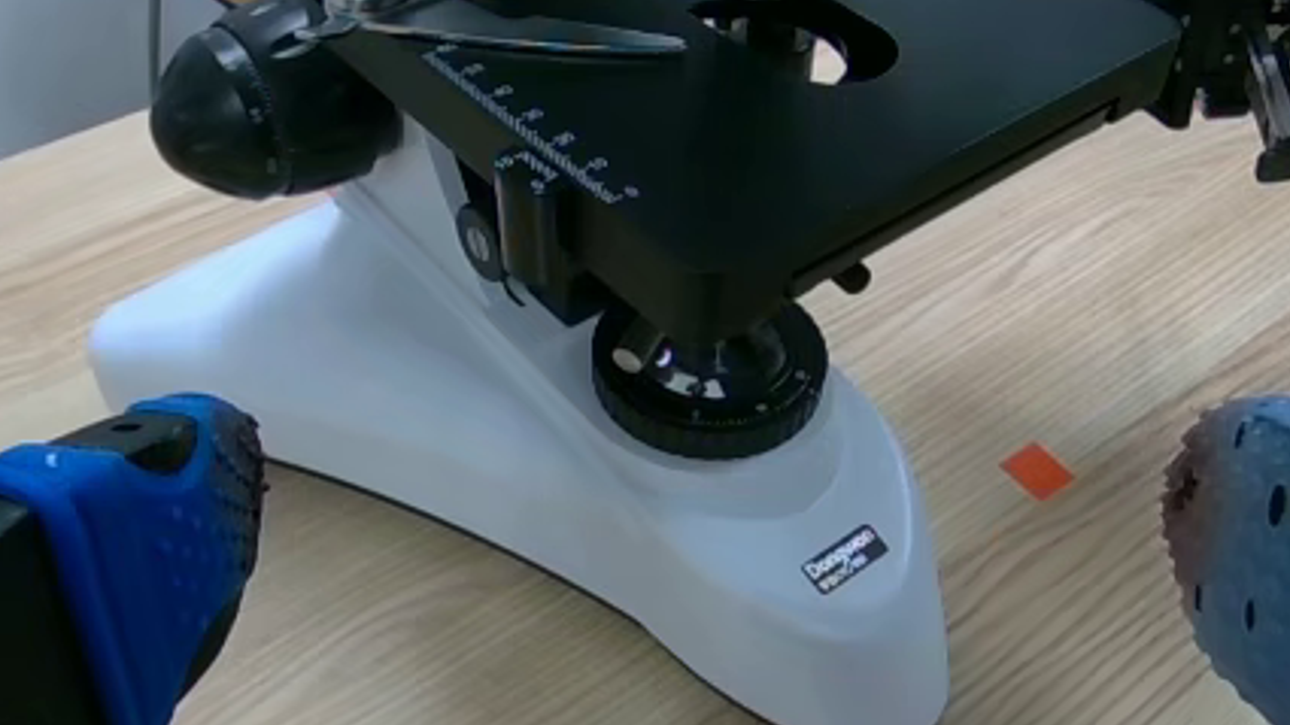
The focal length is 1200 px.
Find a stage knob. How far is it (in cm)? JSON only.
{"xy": [262, 113], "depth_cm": 29.0}
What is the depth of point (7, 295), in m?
0.465
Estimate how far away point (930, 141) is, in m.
0.223
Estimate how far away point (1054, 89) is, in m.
0.235
